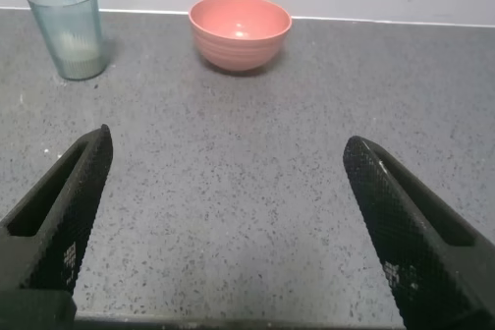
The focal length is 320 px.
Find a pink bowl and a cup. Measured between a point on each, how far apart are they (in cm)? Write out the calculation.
Pink bowl: pixel (241, 25), depth ≈ 51.7 cm
Cup: pixel (69, 33), depth ≈ 40.6 cm
Difference across the image ≈ 24.1 cm
Depth difference = 51.7 - 40.6 = 11.1 cm
Straight-line distance = √(difference across the image² + depth difference²) = √(24.1² + 11.1²) = 26.5 cm
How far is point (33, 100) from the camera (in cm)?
41.6
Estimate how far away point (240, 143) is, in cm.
37.1
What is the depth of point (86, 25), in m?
0.412
